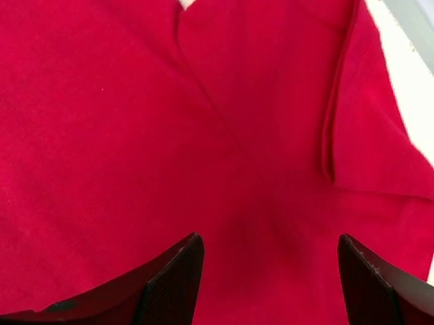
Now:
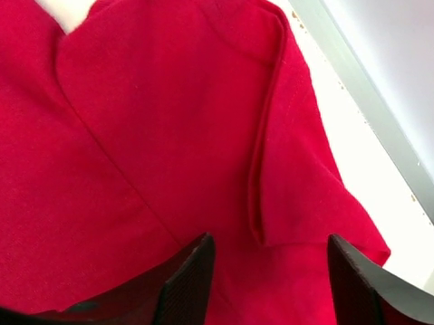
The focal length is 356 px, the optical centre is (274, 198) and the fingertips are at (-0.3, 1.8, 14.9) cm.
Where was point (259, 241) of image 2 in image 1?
[331, 183]
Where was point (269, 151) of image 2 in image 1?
[341, 105]
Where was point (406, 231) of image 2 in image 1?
out of view
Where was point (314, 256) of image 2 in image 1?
[382, 205]
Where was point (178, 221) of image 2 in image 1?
[261, 160]
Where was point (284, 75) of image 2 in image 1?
[356, 38]
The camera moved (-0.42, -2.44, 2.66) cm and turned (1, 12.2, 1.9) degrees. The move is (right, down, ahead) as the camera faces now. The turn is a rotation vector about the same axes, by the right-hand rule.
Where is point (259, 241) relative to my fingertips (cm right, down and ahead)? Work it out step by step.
Same point in image 1: (331, 183)
Lens distortion: small
Corrected for the turn = (331, 183) rotated by (-1, -12.2, -1.9) degrees = (254, 189)
Parallax in y = 189 − 241 = -52 px
Pixels from centre = 189 − 198 = -9 px
Depth = (focal length × move down − pixels from centre × move ahead) ÷ parallax = (356 × (-2.44) − (-9) × 2.66) ÷ (-52) = (-868.64 − (-23.94)) ÷ (-52) = -844.7 ÷ (-52) = 16.2 cm
Right of the camera = (x − centre x) × depth ÷ focal length = (259 − 274) × 16.2 ÷ 356 = -0.7 cm
Down from the camera = (y − centre y) × depth ÷ focal length = (241 − 198) × 16.2 ÷ 356 = 2.0 cm
Offset = (right, down, depth) − fingertips = (-0.7, 2.0, 16.2) − (-0.3, 1.8, 14.9) = (-0.4, 0.2, 1.3) cm
Between the fingers? maybe
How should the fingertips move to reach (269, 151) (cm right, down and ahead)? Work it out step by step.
Same point in image 1: (341, 105)
Lens distortion: small
Corrected for the turn = (341, 105) rotated by (-1, -12.2, -1.9) degrees = (261, 112)
Parallax in y = 112 − 151 = -39 px
Pixels from centre = 112 − 198 = -86 px
Depth = (focal length × move down − pixels from centre × move ahead) ÷ parallax = (356 × (-2.44) − (-86) × 2.66) ÷ (-39) = (-868.64 − (-228.76)) ÷ (-39) = -639.88 ÷ (-39) = 16.4 cm
Right of the camera = (x − centre x) × depth ÷ focal length = (269 − 274) × 16.4 ÷ 356 = -0.2 cm
Down from the camera = (y − centre y) × depth ÷ focal length = (151 − 198) × 16.4 ÷ 356 = -2.2 cm
Offset = (right, down, depth) − fingertips = (-0.2, -2.2, 16.4) − (-0.3, 1.8, 14.9) = (0.1, -4.0, 1.5) cm
Between the fingers? no
